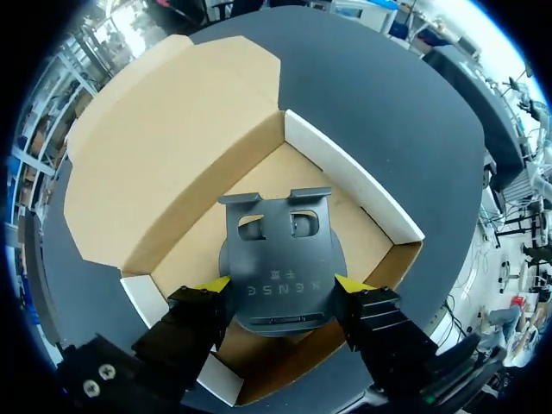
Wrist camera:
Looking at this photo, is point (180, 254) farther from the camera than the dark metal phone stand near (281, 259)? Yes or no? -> yes
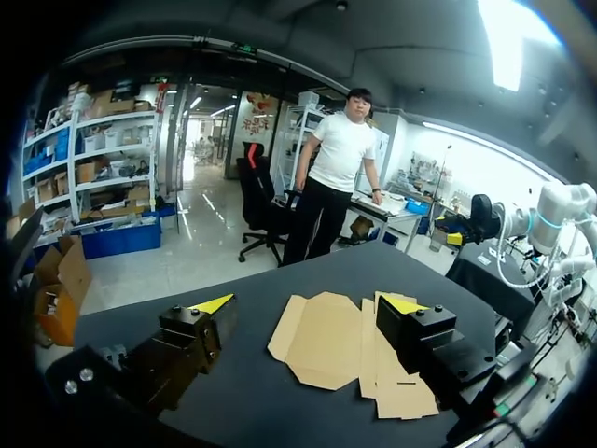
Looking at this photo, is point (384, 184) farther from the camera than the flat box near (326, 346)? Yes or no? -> yes
